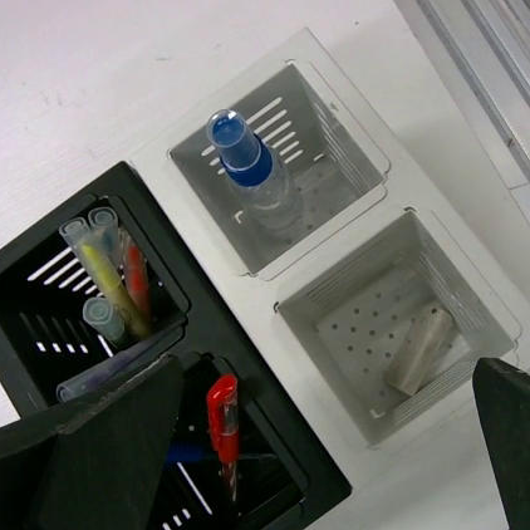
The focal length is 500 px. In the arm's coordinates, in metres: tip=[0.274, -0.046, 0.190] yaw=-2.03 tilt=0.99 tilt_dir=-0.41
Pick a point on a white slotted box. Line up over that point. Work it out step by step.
White slotted box: pixel (302, 286)
Spot straight below the gripper: (353, 366)
Gap right in the image ~ -0.017 m
Gap up in the image ~ 0.034 m
Image right, in the arm's axes = (cos(yaw), sin(yaw)) = (cos(-2.03), sin(-2.03)) = (-0.443, -0.896)
Image up, in the arm's axes = (-sin(yaw), cos(yaw)) = (0.896, -0.443)
Move = gap right * image right + gap up * image up = -0.017 * (-0.443, -0.896) + 0.034 * (0.896, -0.443) = (0.038, 0.000) m
New position = tip + move = (0.274, -0.046) + (0.038, 0.000) = (0.312, -0.046) m
Distance to move = sqrt(0.038**2 + 0.000**2) = 0.038 m
Lined up to begin with (within 0.02 m)? 0.038 >= 0.02, so no
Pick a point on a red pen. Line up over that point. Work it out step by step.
Red pen: pixel (221, 400)
Spot straight below the gripper: (353, 366)
Gap right in the image ~ -0.047 m
Gap up in the image ~ -0.013 m
Image right, in the arm's axes = (cos(yaw), sin(yaw)) = (cos(-2.03), sin(-2.03)) = (-0.443, -0.896)
Image up, in the arm's axes = (-sin(yaw), cos(yaw)) = (0.896, -0.443)
Move = gap right * image right + gap up * image up = -0.047 * (-0.443, -0.896) + (-0.013) * (0.896, -0.443) = (0.009, 0.048) m
New position = tip + move = (0.274, -0.046) + (0.009, 0.048) = (0.283, 0.002) m
Distance to move = sqrt(0.009**2 + 0.048**2) = 0.049 m
Lined up to begin with (within 0.02 m)? 0.049 >= 0.02, so no
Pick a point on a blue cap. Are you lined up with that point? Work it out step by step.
Blue cap: pixel (244, 155)
Spot straight below the gripper: (353, 366)
Gap right in the image ~ -0.039 m
Gap up in the image ~ 0.091 m
Image right, in the arm's axes = (cos(yaw), sin(yaw)) = (cos(-2.03), sin(-2.03)) = (-0.443, -0.896)
Image up, in the arm's axes = (-sin(yaw), cos(yaw)) = (0.896, -0.443)
Move = gap right * image right + gap up * image up = -0.039 * (-0.443, -0.896) + 0.091 * (0.896, -0.443) = (0.099, -0.005) m
New position = tip + move = (0.274, -0.046) + (0.099, -0.005) = (0.373, -0.051) m
Distance to move = sqrt(0.099**2 + (-0.005)**2) = 0.099 m
Lined up (within 0.02 m)? 0.099 >= 0.02, so no
